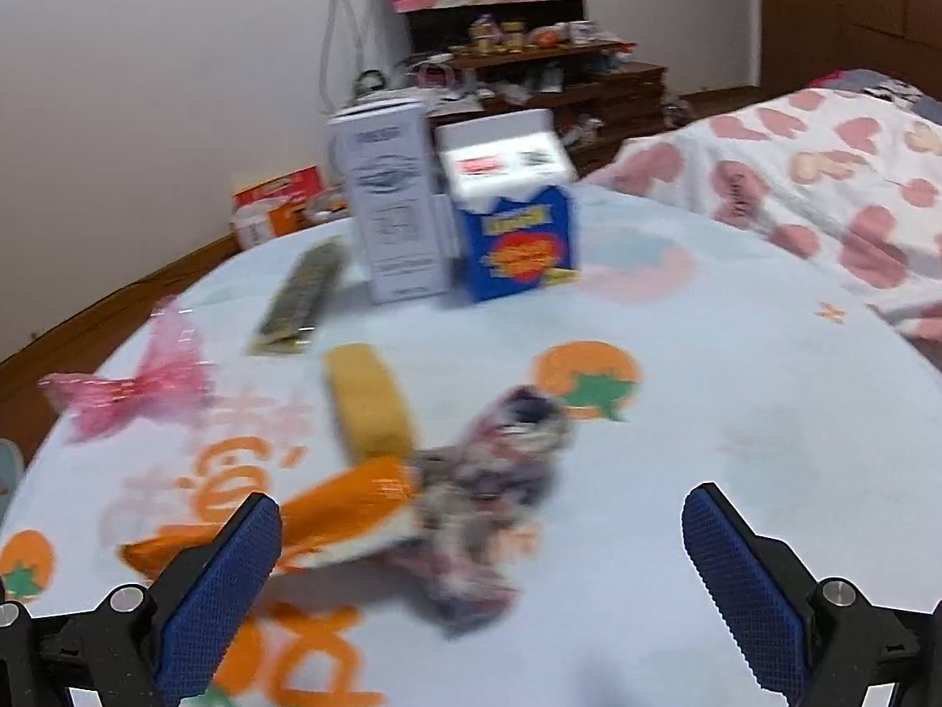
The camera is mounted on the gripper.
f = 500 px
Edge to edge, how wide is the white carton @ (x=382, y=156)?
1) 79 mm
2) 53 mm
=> 2
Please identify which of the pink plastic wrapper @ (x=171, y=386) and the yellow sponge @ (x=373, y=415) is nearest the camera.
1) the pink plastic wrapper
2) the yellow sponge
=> 2
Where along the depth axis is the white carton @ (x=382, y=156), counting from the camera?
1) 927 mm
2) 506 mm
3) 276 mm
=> 3
